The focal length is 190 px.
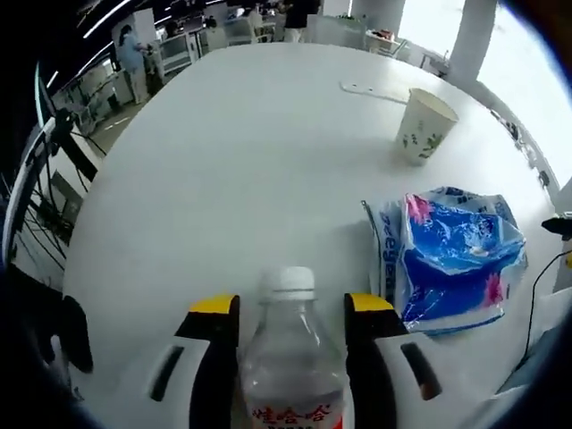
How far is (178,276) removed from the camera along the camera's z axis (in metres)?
0.129

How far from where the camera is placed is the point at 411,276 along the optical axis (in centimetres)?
9.5

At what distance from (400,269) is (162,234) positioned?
195mm

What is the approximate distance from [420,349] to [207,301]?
0.354ft

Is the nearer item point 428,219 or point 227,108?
point 428,219

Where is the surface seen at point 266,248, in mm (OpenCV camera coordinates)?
(-20, 28, 145)

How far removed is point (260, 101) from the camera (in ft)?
0.844

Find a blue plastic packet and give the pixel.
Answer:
(456, 259)

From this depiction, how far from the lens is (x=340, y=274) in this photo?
5.30 inches

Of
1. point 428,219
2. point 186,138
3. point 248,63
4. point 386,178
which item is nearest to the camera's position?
point 428,219

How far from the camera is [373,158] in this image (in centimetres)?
19.7

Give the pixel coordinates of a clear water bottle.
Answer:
[290,357]

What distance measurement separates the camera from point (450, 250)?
0.344 feet

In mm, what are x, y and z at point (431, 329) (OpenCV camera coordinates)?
(99, 83, 87)

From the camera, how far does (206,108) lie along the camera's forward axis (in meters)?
0.253

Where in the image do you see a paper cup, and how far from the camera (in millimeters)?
(424, 125), 148 millimeters

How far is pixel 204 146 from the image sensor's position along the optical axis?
204 millimetres

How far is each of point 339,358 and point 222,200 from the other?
0.163 meters

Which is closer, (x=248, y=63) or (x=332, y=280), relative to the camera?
(x=332, y=280)

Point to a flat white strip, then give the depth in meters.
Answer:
(373,92), 0.298 meters

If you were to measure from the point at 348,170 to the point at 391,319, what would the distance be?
15.0cm
